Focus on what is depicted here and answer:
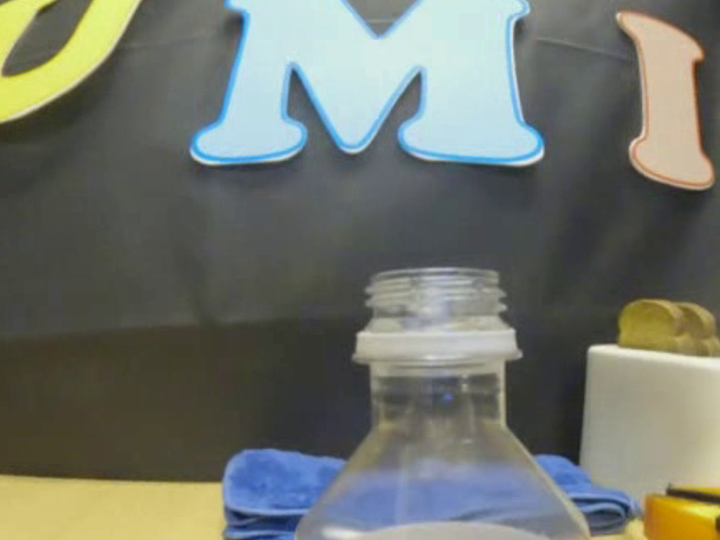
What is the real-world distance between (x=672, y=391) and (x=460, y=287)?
14.88 inches

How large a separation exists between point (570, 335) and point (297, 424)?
0.304 metres

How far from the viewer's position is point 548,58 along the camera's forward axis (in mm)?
594

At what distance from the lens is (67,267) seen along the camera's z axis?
517 mm

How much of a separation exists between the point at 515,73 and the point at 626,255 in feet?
0.910

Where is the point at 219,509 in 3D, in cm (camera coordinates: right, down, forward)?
(-14.0, 24.4, 43.7)

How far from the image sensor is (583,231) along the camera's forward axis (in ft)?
1.806

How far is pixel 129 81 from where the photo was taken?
1.863ft

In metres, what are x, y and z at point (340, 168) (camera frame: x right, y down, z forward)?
(-0.022, -0.121, 0.541)

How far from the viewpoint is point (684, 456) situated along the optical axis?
34.7cm

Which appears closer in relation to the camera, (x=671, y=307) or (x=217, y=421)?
(x=671, y=307)

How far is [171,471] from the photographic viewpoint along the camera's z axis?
49.6cm

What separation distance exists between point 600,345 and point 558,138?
27.3 cm

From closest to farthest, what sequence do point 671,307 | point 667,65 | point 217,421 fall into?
point 671,307, point 217,421, point 667,65

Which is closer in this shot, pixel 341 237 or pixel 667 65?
pixel 341 237

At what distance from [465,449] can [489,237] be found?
463 millimetres

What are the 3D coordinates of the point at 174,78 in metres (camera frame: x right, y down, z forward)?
(-0.219, -0.269, 0.566)

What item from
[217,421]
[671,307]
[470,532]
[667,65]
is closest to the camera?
[470,532]

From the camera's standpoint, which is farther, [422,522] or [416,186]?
[416,186]

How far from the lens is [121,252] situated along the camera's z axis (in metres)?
0.520

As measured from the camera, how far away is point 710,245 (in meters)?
0.552

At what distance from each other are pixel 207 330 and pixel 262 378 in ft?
0.254

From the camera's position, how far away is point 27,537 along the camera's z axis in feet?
1.138
